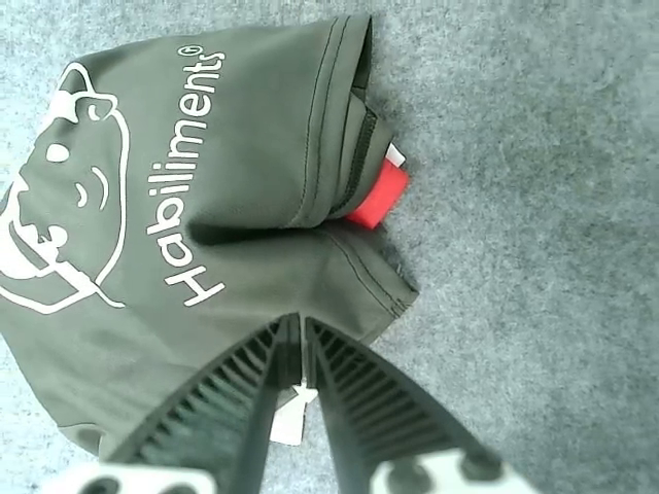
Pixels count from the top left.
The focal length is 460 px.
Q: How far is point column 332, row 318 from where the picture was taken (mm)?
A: The camera is 238 mm from point column 332, row 318.
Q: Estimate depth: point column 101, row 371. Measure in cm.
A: Around 26 cm.
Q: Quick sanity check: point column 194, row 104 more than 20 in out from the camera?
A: No
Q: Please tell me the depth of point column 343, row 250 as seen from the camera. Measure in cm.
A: Around 24 cm.
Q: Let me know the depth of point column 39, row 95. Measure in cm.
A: Its depth is about 32 cm.
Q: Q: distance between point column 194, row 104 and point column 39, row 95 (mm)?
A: Straight line: 179 mm.
